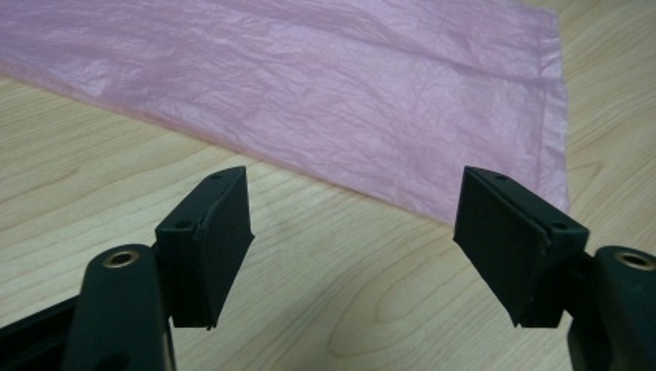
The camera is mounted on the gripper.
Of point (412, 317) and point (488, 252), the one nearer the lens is point (488, 252).
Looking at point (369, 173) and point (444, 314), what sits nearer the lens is point (444, 314).
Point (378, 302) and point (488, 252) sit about 5.8cm from each other.
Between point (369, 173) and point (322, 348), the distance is 8.3cm.
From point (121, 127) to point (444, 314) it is 17.9cm.
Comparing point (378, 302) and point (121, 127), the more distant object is point (121, 127).
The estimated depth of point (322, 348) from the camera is 12.3cm.
